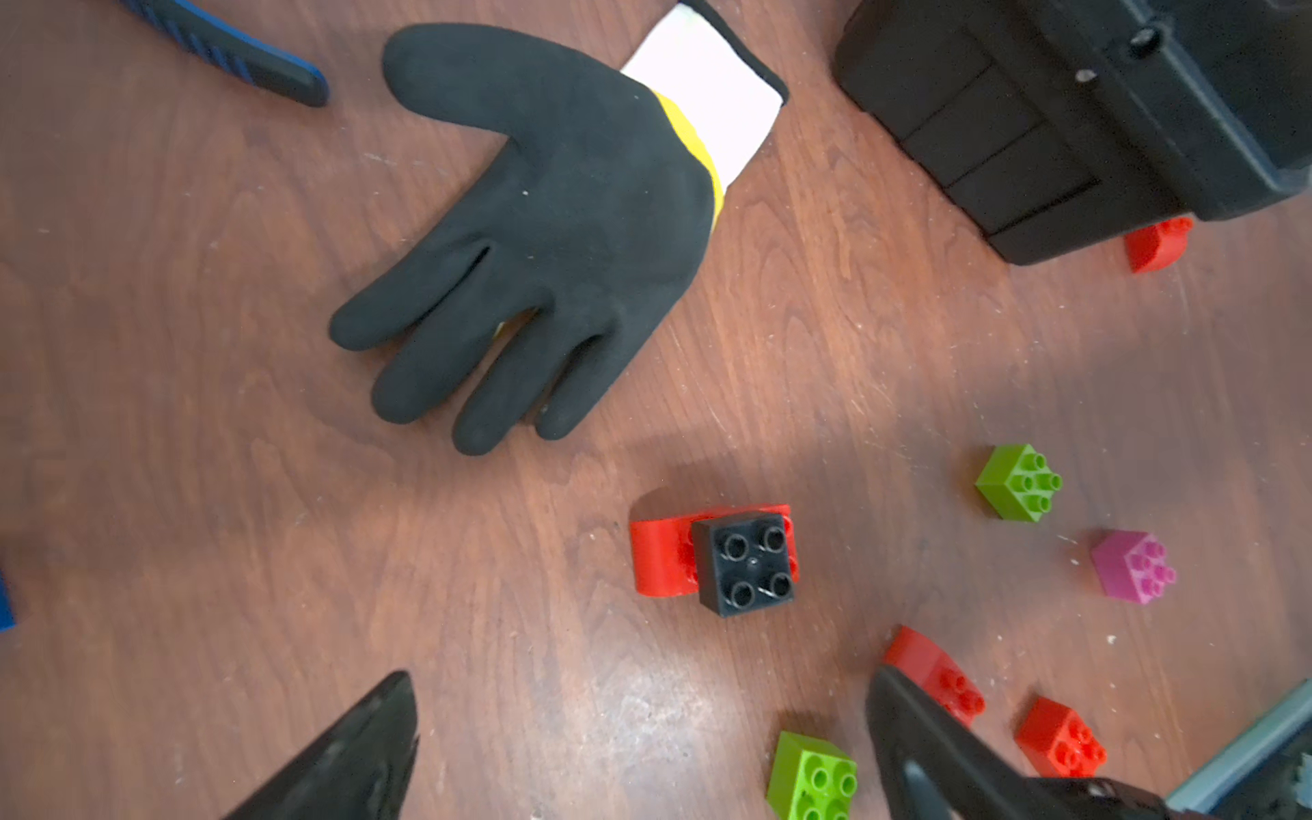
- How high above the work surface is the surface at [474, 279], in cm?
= 2.4
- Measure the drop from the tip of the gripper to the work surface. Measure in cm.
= 11.9
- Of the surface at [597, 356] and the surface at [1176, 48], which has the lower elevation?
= surface at [597, 356]
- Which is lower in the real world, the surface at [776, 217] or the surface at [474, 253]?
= surface at [776, 217]
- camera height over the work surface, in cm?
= 21.5
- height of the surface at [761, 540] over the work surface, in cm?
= 5.9
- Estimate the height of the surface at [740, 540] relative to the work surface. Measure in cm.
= 5.7
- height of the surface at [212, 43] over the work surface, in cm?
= 1.6
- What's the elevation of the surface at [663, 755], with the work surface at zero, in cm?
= 0.0
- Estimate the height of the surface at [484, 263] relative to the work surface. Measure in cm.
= 2.5
